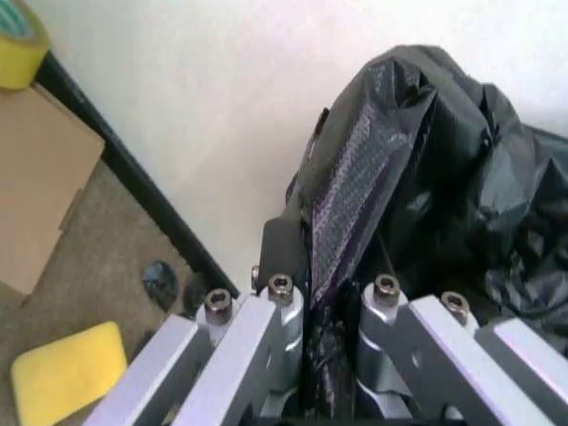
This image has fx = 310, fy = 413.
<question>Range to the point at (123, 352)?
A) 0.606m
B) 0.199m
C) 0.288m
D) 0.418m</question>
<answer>D</answer>
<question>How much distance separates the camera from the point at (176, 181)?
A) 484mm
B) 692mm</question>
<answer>A</answer>
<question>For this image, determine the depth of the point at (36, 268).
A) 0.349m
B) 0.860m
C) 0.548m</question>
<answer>A</answer>
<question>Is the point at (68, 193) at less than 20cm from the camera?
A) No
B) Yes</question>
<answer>A</answer>
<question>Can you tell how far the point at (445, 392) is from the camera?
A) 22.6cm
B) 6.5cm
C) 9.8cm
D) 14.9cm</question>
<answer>B</answer>
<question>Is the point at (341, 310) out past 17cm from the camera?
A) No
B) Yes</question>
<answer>A</answer>
